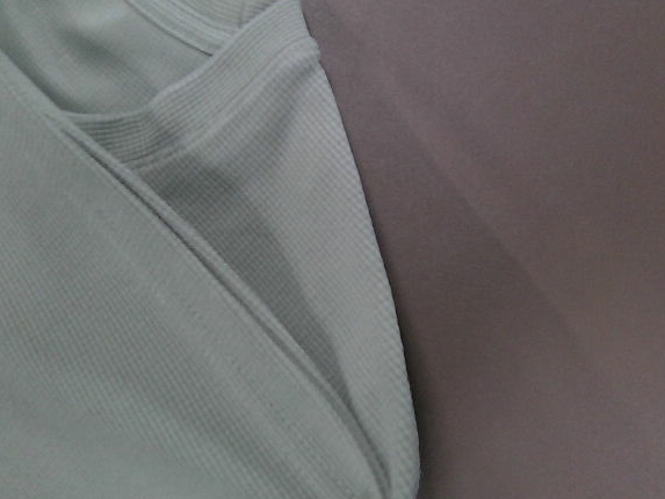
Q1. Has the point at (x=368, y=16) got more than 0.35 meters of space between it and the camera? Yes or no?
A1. No

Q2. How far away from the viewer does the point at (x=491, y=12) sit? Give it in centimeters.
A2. 18.1 centimeters.

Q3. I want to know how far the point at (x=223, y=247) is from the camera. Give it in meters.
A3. That's 0.194 meters.

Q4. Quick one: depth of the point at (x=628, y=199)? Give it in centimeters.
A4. 17.6 centimeters from the camera.

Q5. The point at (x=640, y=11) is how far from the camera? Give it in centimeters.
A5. Approximately 17.6 centimeters.

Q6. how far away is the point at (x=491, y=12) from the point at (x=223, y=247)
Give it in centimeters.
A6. It comes to 12.4 centimeters.

